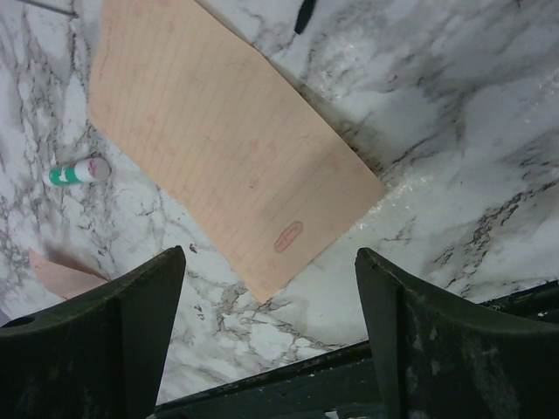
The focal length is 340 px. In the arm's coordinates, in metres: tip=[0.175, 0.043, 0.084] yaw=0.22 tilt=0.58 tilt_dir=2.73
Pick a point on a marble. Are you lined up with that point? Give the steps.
Marble: pixel (439, 89)
Going straight down, the gripper lands at: (329, 189)
Gap right in the picture ≈ 0.049 m
Gap up in the picture ≈ 0.060 m
Picture right, in the arm's axes = (cos(yaw), sin(yaw)) = (cos(0.22), sin(0.22)) = (0.976, 0.218)
Picture up, in the arm's axes = (-sin(yaw), cos(yaw)) = (-0.218, 0.976)
Move = gap right × picture right + gap up × picture up = 0.049 × (0.976, 0.218) + 0.060 × (-0.218, 0.976) = (0.035, 0.069) m
Goal = tip + move = (0.175, 0.043) + (0.035, 0.069) = (0.210, 0.112) m
Length of the move = √(0.035² + 0.069²) = 0.077 m
Lined up (within 0.02 m)? 0.077 ≥ 0.02, so no
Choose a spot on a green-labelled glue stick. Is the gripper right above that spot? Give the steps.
Green-labelled glue stick: pixel (88, 170)
Going straight down, the gripper lands at: (329, 189)
Gap right in the picture ≈ -0.203 m
Gap up in the picture ≈ -0.019 m (measured in the arm's xy plane; from this camera angle, the point appears above the landing spot)
Picture right, in the arm's axes = (cos(yaw), sin(yaw)) = (cos(0.22), sin(0.22)) = (0.976, 0.218)
Picture up, in the arm's axes = (-sin(yaw), cos(yaw)) = (-0.218, 0.976)
Move = gap right × picture right + gap up × picture up = -0.203 × (0.976, 0.218) + (-0.019) × (-0.218, 0.976) = (-0.194, -0.063) m
Goal = tip + move = (0.175, 0.043) + (-0.194, -0.063) = (-0.019, -0.020) m
Length of the move = √((-0.194)² + (-0.063)²) = 0.204 m
Lined up (within 0.02 m)? 0.204 ≥ 0.02, so no
